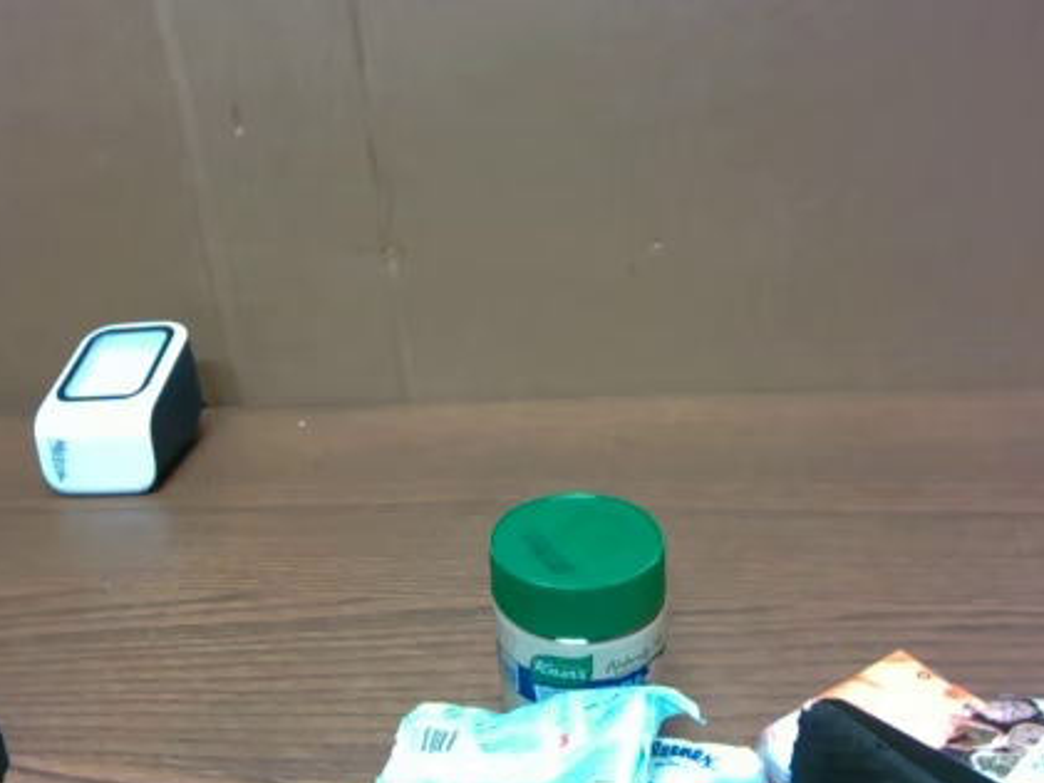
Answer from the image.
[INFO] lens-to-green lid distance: 12 in
